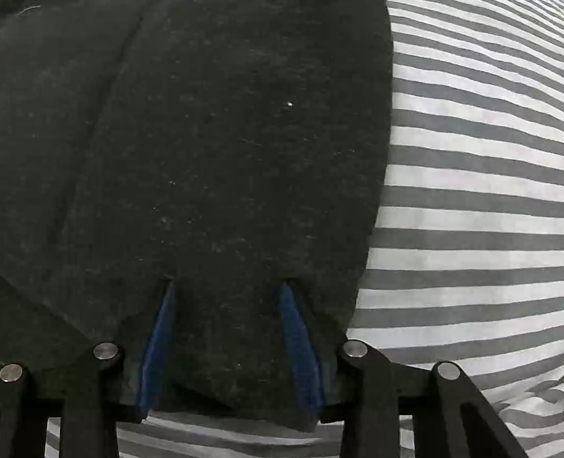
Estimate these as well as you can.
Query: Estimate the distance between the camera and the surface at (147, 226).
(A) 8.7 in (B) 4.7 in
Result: B
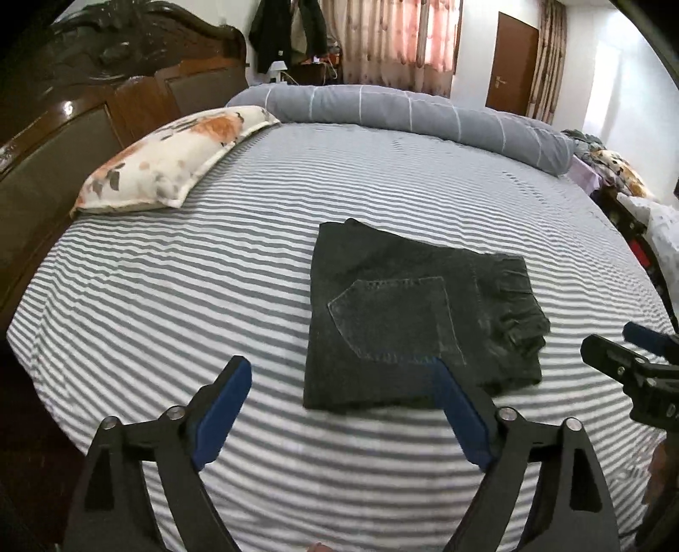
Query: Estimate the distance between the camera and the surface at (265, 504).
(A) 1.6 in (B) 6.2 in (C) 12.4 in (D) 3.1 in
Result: B
